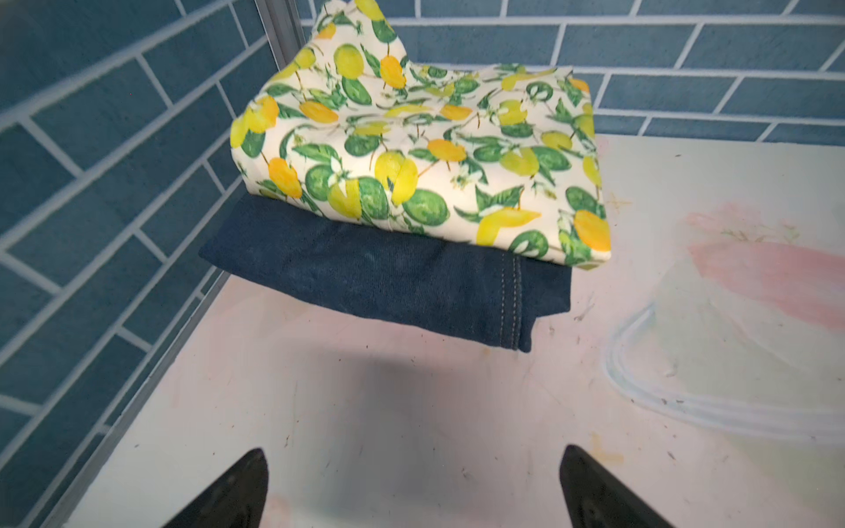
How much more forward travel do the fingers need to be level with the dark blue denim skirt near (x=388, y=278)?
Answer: 96 mm
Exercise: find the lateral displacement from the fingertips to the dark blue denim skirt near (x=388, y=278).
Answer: Left: 12 mm
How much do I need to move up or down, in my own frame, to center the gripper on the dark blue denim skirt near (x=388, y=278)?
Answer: Up: 12 mm
